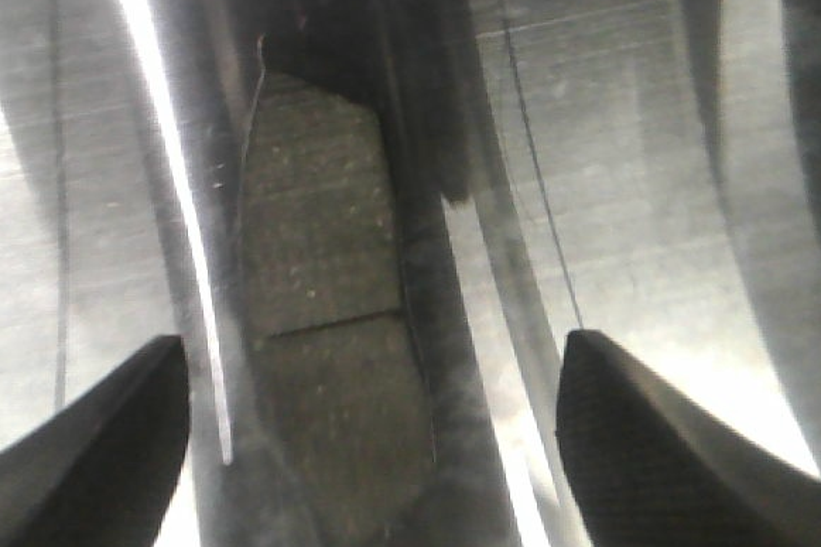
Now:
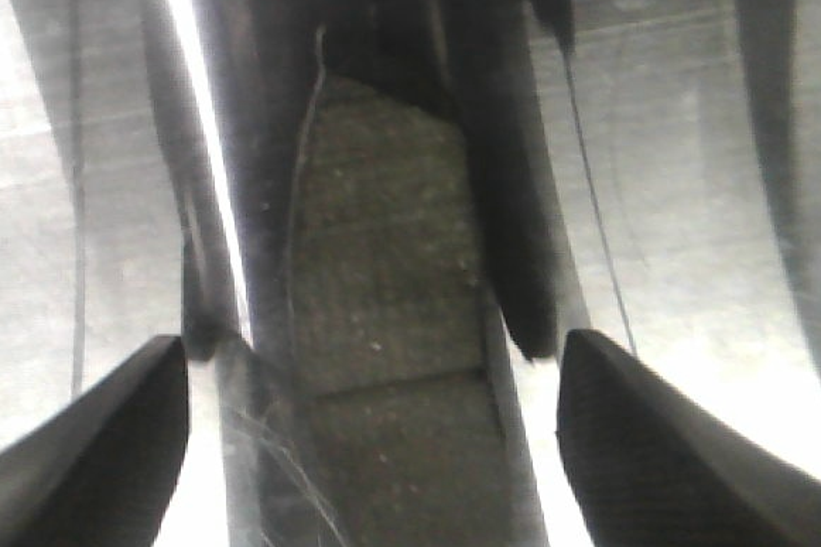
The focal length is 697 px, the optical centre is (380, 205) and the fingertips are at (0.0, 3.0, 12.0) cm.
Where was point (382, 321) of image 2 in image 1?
[315, 272]
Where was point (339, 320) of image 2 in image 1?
[280, 272]
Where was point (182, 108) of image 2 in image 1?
[143, 105]
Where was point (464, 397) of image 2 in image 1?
[385, 335]
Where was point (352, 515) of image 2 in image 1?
[295, 444]
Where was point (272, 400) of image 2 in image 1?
[227, 353]
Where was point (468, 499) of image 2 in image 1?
[392, 422]
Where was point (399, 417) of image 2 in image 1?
[332, 353]
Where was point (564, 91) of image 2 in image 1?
[468, 81]
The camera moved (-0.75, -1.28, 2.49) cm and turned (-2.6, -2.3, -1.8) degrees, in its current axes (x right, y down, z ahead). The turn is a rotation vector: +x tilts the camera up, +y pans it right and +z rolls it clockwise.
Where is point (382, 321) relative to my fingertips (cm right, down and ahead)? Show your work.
Match in image 1: (315, 272)
Lens distortion: small
Without the rotation = (315, 272) rotated by (2.6, 2.3, 1.8) degrees = (342, 238)
Disparity in y = 238 - 321 = -83 px
Pixels from centre = 238 - 205 = 33 px
Depth = (focal length × move down - pixels from centre × move ahead) / disparity = (697 × (-1.28) - 33 × 2.49) / (-83) = (-892.16 - 82.17) / (-83) = -974.33 / (-83) = 11.7 cm
Right of the camera = (x - centre x) × depth / focal length = (382 - 380) × 11.7 / 697 = 0.0 cm
Down from the camera = (y - centre y) × depth / focal length = (321 - 205) × 11.7 / 697 = 1.9 cm
Offset = (right, down, depth) - fingertips = (0.0, 1.9, 11.7) - (0.0, 3.0, 12.0) = (0.0, -1.1, -0.3) cm
Is that point where the fingertips would close? maybe
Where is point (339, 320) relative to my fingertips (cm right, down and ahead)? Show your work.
Match in image 1: (280, 272)
Lens distortion: small
Without the rotation = (280, 272) rotated by (2.6, 2.3, 1.8) degrees = (307, 237)
Disparity in y = 237 - 320 = -83 px
Pixels from centre = 237 - 205 = 32 px
Depth = (focal length × move down - pixels from centre × move ahead) / disparity = (697 × (-1.28) - 32 × 2.49) / (-83) = (-892.16 - 79.68) / (-83) = -971.84 / (-83) = 11.7 cm
Right of the camera = (x - centre x) × depth / focal length = (339 - 380) × 11.7 / 697 = -0.7 cm
Down from the camera = (y - centre y) × depth / focal length = (320 - 205) × 11.7 / 697 = 1.9 cm
Offset = (right, down, depth) - fingertips = (-0.7, 1.9, 11.7) - (0.0, 3.0, 12.0) = (-0.7, -1.1, -0.3) cm
Is that point where the fingertips would close? maybe
